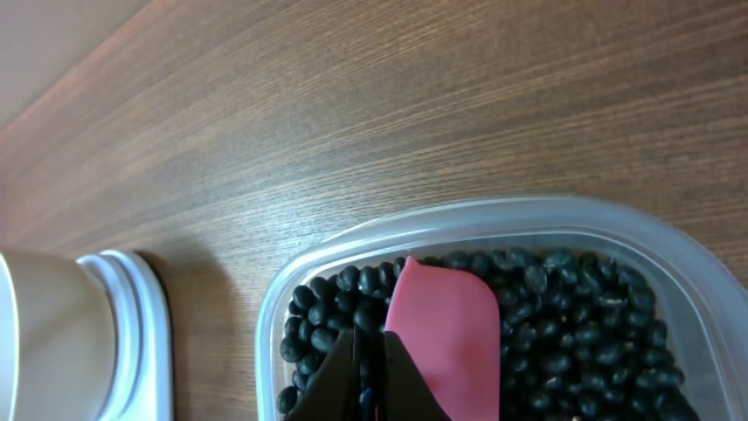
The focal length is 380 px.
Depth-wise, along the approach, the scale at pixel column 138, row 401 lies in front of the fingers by 12.5 centimetres.
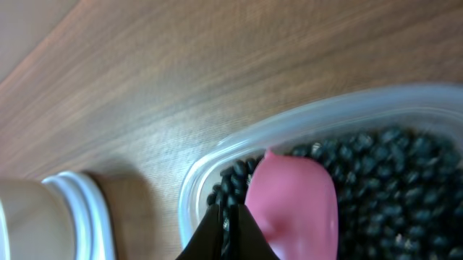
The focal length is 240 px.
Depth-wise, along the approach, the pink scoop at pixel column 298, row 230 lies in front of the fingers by 2.1 centimetres.
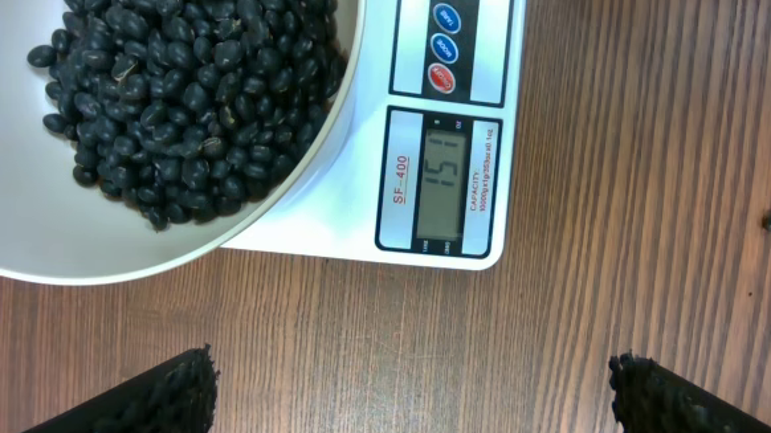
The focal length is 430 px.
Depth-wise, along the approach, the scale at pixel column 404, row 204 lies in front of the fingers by 11.5 centimetres.
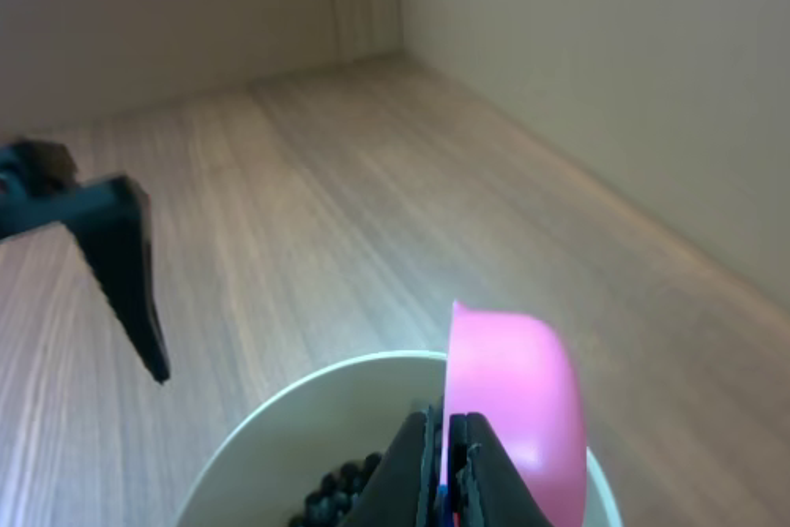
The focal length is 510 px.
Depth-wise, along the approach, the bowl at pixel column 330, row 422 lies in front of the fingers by 12.5 centimetres.
